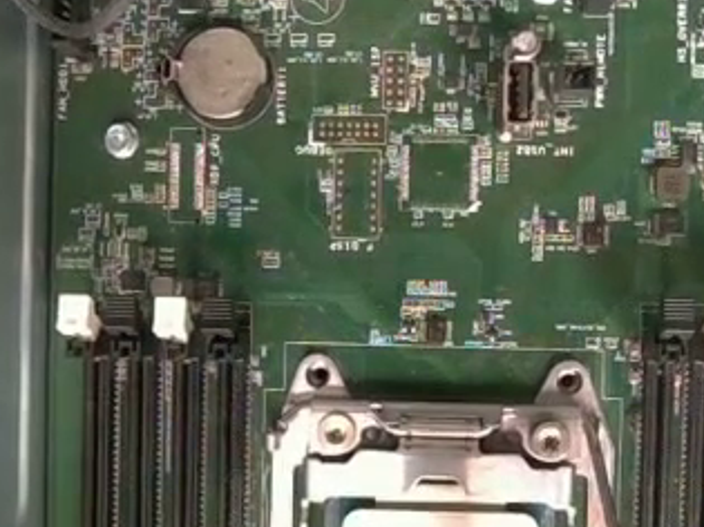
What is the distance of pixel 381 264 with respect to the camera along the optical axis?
0.200 meters

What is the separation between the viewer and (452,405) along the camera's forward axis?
19.2 centimetres

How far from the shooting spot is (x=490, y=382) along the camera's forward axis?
19.6cm

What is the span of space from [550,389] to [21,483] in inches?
4.69

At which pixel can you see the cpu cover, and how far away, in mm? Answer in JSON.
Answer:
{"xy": [434, 436], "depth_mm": 190}

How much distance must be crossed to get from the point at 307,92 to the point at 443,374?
0.230 feet

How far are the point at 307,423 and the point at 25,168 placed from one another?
0.084 metres

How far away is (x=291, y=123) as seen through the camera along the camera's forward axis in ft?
0.667

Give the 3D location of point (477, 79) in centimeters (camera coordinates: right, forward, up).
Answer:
(2.8, 20.0, 4.1)

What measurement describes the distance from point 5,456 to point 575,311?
0.128m

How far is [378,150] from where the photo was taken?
0.660 ft

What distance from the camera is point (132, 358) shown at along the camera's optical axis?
0.196 metres

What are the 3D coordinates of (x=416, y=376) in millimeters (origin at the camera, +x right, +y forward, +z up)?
(15, 197, -25)

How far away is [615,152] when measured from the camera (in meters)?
0.196

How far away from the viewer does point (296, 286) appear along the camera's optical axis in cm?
20.1
